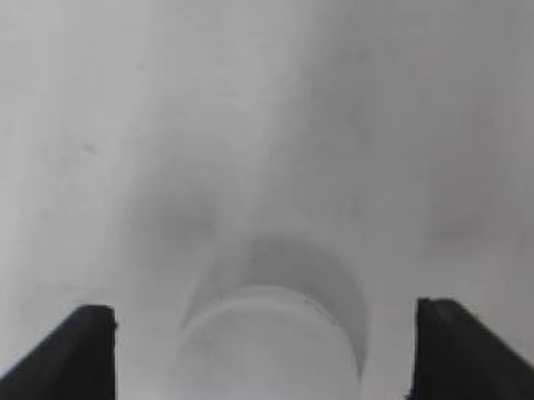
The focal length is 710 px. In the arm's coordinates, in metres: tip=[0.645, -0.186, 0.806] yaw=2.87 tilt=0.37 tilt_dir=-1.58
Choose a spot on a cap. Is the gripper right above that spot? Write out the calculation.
Cap: pixel (267, 378)
Spot straight below the gripper: (272, 331)
Error right in the image ≈ -0.001 m
Error up in the image ≈ -0.010 m
Image right, in the arm's axes = (cos(yaw), sin(yaw)) = (cos(2.87), sin(2.87)) = (-0.963, 0.268)
Image up, in the arm's axes = (-sin(yaw), cos(yaw)) = (-0.268, -0.963)
Move = error right × image right + error up × image up = -0.001 × (-0.963, 0.268) + (-0.010) × (-0.268, -0.963) = (0.004, 0.009) m
New position = tip + move = (0.645, -0.186) + (0.004, 0.009) = (0.649, -0.177) m
Length of the move = √(0.004² + 0.009²) = 0.010 m
Lined up (within 0.02 m)? 0.010 < 0.02, so yes
